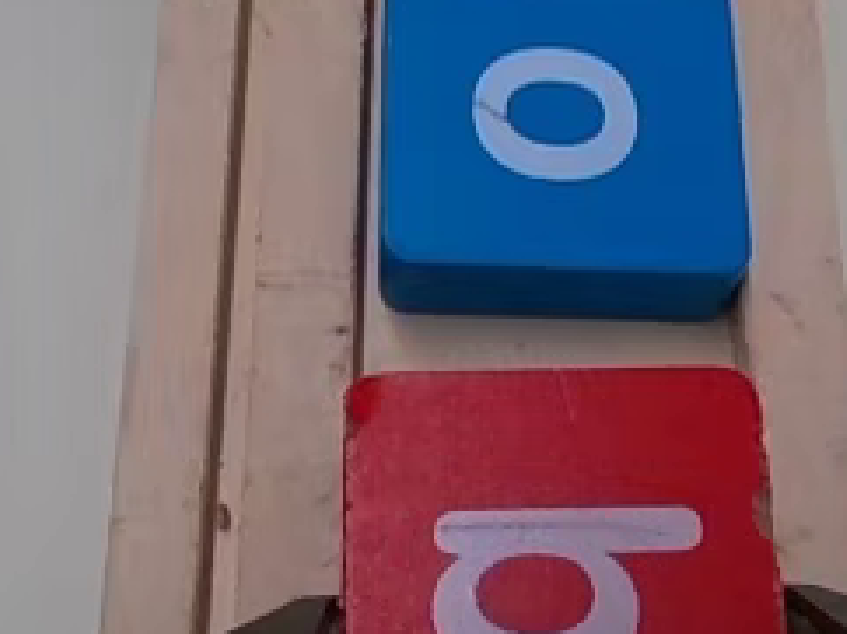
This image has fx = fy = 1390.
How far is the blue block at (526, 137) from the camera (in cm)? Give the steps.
Actual size ≈ 3.0 cm
Opposite edges: (383, 134), (740, 143)
Size in pixels = √((740 − 383)² + (143 − 134)²) = 357 px
Depth = focal length × actual size / size in pixels = 1390 × 3.0 / 357 = 11.7 cm
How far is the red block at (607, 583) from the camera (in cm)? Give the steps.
Actual size ≈ 3.0 cm
Opposite edges: (344, 583), (778, 583)
Size in pixels = 778 − 344 = 434 px
Depth = focal length × actual size / size in pixels = 1390 × 3.0 / 434 = 9.6 cm
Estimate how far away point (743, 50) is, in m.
0.128
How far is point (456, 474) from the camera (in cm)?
9.7
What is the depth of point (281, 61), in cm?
12.2
